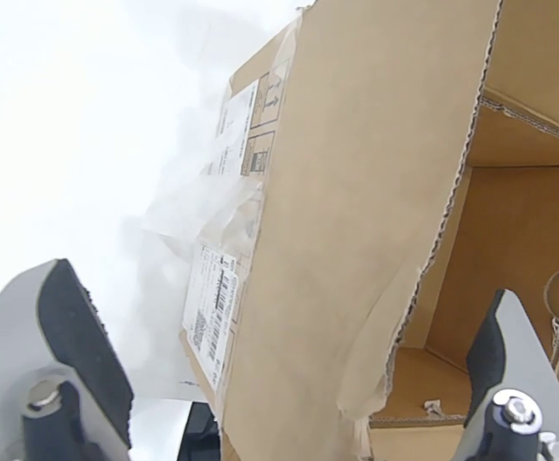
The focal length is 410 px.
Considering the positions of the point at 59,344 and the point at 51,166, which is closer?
the point at 59,344

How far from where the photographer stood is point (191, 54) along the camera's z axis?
13.95 inches

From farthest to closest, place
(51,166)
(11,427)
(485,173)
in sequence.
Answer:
(485,173) > (51,166) > (11,427)

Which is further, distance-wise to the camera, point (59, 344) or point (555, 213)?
point (555, 213)

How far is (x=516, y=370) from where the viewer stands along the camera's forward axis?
0.088 meters

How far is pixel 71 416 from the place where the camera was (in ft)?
0.241

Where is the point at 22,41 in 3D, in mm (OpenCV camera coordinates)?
(-189, -139, 308)

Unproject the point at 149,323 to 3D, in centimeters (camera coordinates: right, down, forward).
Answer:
(-11.7, 8.3, 36.0)

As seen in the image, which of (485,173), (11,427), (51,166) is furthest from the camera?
(485,173)

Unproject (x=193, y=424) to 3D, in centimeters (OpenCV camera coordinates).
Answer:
(-8.4, 18.8, 38.0)

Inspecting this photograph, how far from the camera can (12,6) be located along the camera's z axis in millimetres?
304

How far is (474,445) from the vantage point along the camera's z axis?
78 mm

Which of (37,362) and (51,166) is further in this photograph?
(51,166)

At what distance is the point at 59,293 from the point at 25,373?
0.077ft

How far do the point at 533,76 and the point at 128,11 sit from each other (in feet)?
0.971

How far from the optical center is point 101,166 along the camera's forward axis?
0.335 metres

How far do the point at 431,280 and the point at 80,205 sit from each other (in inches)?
14.95

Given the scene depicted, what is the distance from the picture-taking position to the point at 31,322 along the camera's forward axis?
87 mm

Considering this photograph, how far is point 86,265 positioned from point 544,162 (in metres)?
0.424

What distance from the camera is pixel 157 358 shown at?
36.5 cm

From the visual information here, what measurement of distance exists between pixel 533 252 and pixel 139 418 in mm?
410

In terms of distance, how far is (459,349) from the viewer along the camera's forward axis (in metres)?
0.437

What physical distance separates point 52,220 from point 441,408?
348 mm
